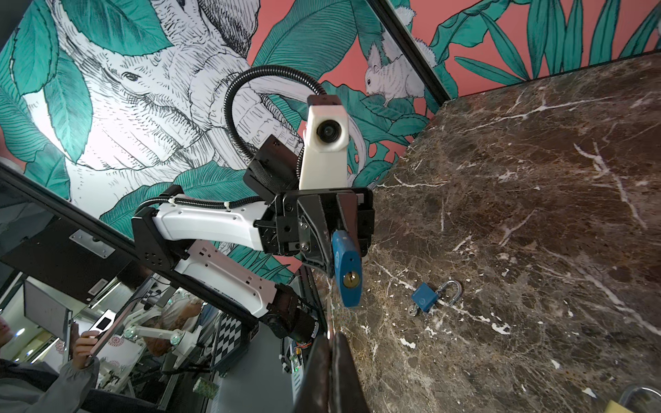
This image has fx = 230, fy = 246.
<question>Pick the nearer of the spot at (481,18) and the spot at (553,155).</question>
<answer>the spot at (553,155)</answer>
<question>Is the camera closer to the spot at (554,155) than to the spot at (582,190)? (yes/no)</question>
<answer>no</answer>
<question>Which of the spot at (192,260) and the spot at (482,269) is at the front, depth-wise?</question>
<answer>the spot at (482,269)</answer>
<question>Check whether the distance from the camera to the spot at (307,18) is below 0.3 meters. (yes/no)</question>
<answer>no</answer>
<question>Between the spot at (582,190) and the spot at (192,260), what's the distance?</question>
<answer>0.620 meters</answer>
